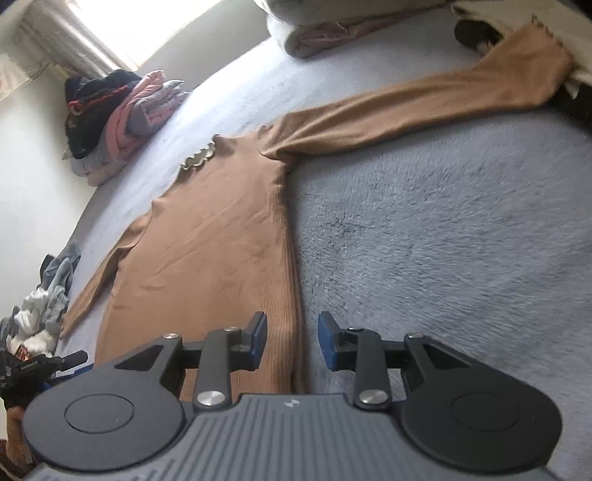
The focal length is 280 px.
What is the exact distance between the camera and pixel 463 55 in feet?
0.805

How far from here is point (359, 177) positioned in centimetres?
23.2

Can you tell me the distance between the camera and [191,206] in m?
0.386

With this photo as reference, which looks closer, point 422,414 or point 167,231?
point 422,414

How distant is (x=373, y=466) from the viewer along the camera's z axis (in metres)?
0.037

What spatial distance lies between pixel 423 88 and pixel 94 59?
112.23 inches

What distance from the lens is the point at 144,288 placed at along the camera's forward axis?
0.333 metres

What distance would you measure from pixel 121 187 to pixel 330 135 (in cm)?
94.0

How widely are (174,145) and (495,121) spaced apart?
0.769 meters

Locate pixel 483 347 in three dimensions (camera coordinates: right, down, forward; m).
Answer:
(0.100, 0.051, 0.112)

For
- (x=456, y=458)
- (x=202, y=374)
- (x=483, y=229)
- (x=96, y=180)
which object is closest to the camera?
(x=456, y=458)

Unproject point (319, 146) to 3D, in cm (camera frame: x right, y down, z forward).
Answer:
(2.8, -10.8, 27.1)

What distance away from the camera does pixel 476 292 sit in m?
0.129

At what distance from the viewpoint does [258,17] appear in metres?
1.669

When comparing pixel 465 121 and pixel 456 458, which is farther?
pixel 465 121

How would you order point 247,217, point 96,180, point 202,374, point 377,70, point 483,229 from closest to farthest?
point 202,374
point 483,229
point 247,217
point 377,70
point 96,180

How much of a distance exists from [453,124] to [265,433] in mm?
264

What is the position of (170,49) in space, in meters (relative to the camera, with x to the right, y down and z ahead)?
(-1.105, -1.836, 1.821)

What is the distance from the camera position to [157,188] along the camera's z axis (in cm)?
56.5

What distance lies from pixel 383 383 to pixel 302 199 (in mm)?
215

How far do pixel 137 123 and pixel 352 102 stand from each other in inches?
46.25

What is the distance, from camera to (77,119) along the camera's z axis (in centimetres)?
105.0

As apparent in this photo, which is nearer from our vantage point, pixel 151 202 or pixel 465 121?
pixel 465 121
